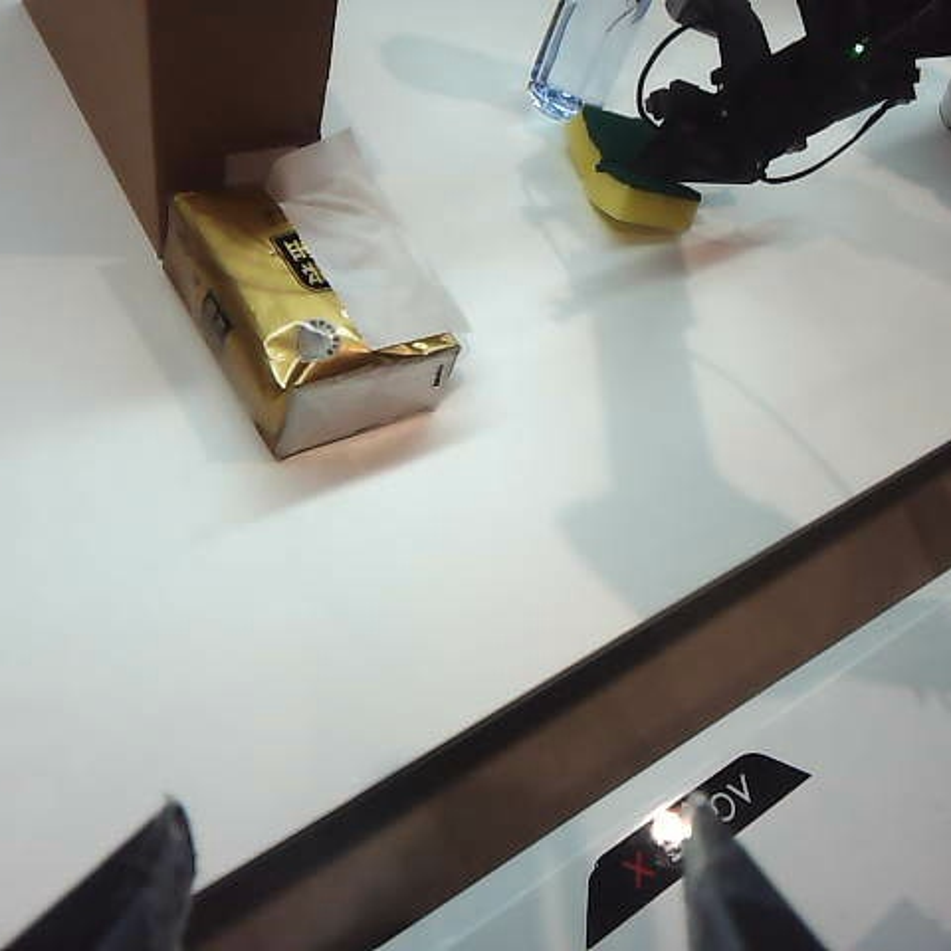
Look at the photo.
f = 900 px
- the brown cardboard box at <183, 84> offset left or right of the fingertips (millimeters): left: 154
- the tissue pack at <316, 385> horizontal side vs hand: left
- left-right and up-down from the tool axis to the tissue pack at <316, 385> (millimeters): left: 93 / down: 90
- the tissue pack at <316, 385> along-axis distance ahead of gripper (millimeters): 331
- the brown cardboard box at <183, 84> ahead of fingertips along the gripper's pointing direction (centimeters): 39.3
